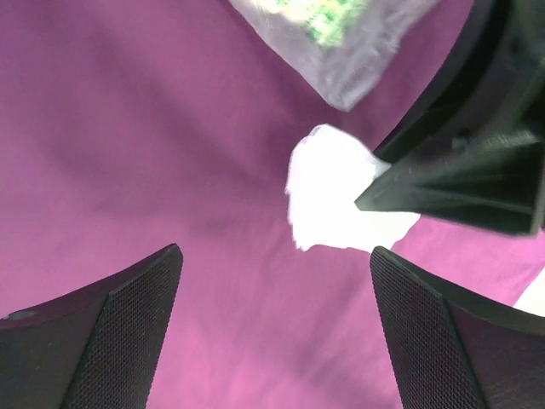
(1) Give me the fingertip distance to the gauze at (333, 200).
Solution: 0.046 m
